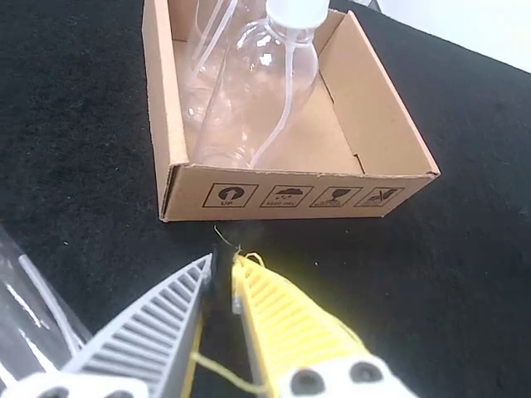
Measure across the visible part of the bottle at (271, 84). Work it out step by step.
Actual size ~ 4.4 cm
Edges: (221, 68), (309, 96)
Apparent size = sqrt((309 - 221)**2 + (96 - 68)**2) = 92 px
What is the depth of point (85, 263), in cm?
17.9
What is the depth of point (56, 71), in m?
0.229
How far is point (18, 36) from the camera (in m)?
0.234
